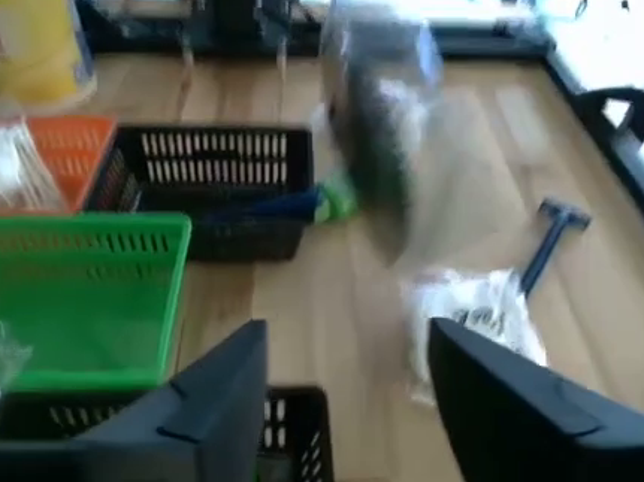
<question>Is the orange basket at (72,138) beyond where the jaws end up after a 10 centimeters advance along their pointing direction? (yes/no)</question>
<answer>Yes.</answer>
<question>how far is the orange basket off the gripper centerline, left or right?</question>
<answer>20.0 centimeters left.</answer>
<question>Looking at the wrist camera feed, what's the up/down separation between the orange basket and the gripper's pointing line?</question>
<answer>0.6 centimeters up.</answer>
